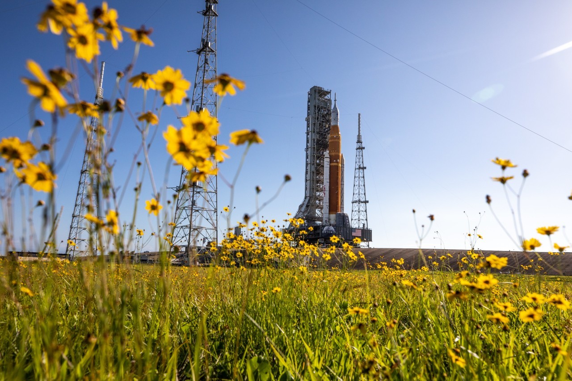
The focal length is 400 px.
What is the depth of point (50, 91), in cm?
29.6
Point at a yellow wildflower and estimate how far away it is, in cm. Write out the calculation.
Position in the image: (43, 89)
Opposite edges: (26, 61), (60, 109)
Apparent span = √((60 - 26)² + (109 - 61)²) = 59 px
Physical span ≈ 4.3 cm
Depth = focal length × physical span / apparent span = 400 × 4.3 / 59 = 29.2 cm
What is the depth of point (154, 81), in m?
0.310
